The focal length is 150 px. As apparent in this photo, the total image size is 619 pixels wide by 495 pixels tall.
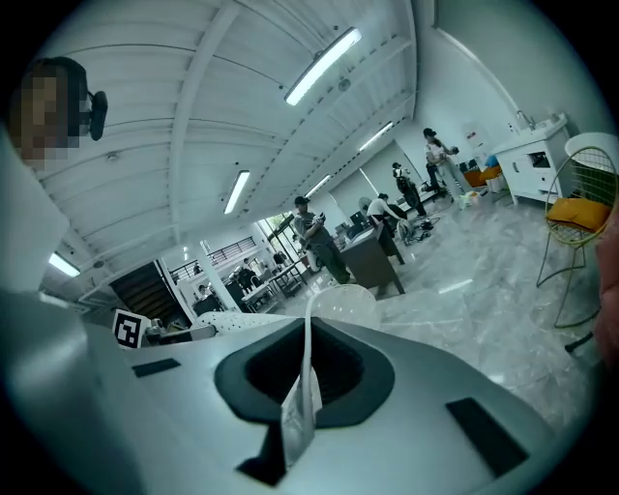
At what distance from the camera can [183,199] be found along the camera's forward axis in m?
2.133

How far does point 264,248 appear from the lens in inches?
214.47

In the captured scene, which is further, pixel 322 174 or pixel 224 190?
pixel 322 174

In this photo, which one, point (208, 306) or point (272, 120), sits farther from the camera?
point (208, 306)

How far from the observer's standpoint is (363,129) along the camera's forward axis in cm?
321.3

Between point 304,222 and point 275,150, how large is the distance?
172.6 cm

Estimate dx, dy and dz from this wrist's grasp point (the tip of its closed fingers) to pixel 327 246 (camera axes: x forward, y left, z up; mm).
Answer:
(2060, -329, 40)

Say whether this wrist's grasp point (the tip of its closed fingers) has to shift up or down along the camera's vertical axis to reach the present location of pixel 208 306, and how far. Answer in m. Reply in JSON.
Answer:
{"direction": "down", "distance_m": 1.443}

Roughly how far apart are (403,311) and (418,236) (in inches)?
76.93

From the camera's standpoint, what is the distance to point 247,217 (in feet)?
14.644

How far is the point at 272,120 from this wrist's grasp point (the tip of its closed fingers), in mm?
2664

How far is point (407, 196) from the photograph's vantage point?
3.234m

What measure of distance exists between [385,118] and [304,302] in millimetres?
5167

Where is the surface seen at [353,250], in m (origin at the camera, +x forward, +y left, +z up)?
(1.652, -0.554, -0.066)

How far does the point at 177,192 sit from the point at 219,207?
150.3 cm

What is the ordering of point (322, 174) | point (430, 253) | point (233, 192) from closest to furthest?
point (430, 253), point (233, 192), point (322, 174)

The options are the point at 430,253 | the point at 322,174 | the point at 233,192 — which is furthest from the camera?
the point at 322,174

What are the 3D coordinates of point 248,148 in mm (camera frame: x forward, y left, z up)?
(2117, 974, 1638)

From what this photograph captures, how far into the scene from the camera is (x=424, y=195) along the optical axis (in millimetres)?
3960

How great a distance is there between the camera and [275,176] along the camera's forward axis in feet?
10.489

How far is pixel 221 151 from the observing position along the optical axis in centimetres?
183.1

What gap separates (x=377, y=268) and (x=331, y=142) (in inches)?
136.01

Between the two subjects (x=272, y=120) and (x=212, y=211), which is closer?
(x=272, y=120)

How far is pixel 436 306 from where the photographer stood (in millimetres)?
1003

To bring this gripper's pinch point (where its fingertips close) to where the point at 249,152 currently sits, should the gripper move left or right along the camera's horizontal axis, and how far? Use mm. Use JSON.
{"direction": "left", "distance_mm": 983}

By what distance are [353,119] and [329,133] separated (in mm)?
706

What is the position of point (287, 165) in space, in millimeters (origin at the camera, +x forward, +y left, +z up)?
(3334, 445, 1958)
